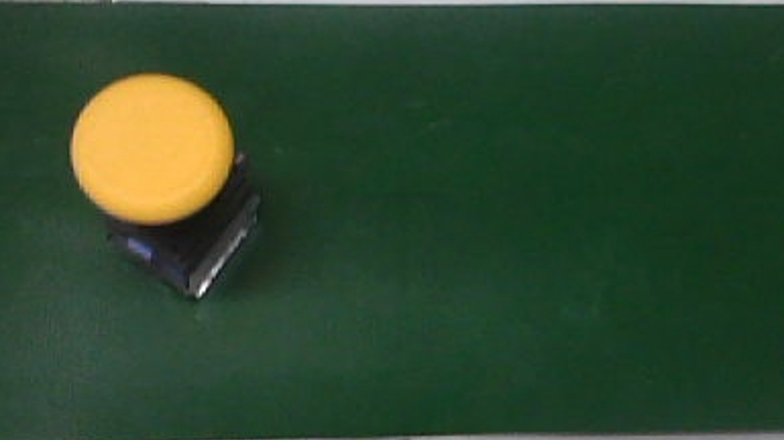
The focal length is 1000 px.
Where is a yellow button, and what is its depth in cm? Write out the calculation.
Pixel: (151, 135)
Edge pixels: (72, 148), (233, 148)
Apparent size = 233 − 72 = 161 px
Physical size ≈ 3.9 cm
Depth = focal length × physical size / apparent size = 1000 × 3.9 / 161 = 24.2 cm
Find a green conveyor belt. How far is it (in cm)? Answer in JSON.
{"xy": [607, 221], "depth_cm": 32.0}
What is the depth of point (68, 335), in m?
0.301
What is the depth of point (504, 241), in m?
0.317
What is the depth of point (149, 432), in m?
0.295
